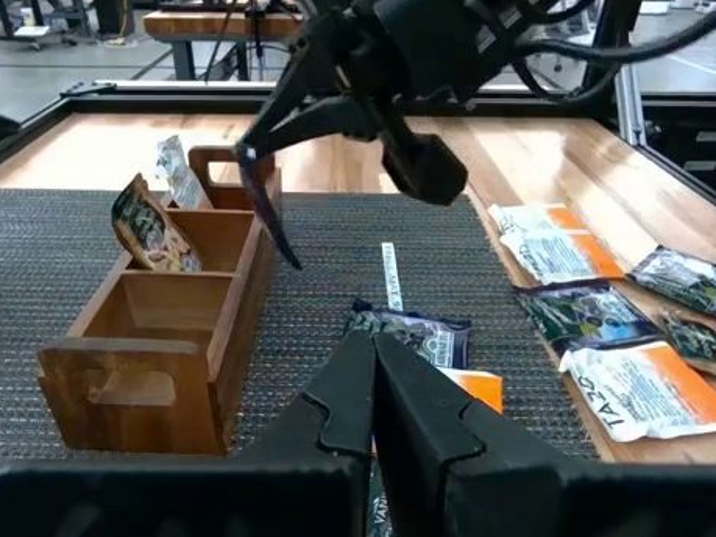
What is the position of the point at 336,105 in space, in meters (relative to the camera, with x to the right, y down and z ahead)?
(-0.013, -0.092, 0.285)

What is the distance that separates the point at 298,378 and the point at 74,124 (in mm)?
552

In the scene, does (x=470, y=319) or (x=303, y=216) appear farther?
(x=303, y=216)

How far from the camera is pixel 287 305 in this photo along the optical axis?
1.118 ft

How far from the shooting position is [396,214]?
0.457m

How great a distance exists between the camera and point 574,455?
248 mm

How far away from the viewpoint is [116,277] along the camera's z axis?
0.904 feet

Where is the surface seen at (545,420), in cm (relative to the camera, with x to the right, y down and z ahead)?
(9.6, 7.9, 26.5)

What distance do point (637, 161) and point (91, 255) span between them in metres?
0.579

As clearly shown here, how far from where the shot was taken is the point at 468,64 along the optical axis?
9.59 inches

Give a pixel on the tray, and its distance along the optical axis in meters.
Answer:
[166,320], 0.299 meters

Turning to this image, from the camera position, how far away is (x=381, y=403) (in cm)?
8.5

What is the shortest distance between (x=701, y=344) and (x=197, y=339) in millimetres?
309

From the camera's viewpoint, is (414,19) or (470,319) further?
(470,319)

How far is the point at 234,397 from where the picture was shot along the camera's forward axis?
0.842ft

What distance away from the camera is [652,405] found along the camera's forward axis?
0.275 m

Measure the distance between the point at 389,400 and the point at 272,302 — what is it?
270mm

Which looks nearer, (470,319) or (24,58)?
(470,319)
